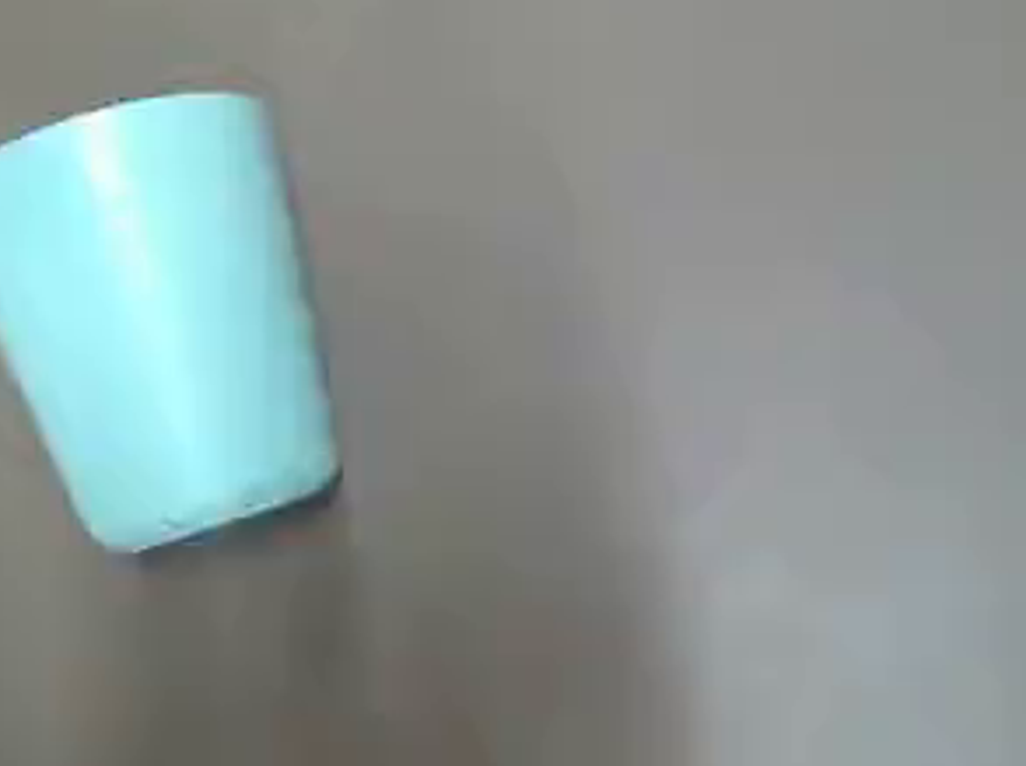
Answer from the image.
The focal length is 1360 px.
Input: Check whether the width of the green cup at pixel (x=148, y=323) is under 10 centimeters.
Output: Yes.
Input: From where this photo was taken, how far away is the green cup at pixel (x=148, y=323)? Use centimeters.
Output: ~27.2 centimeters.
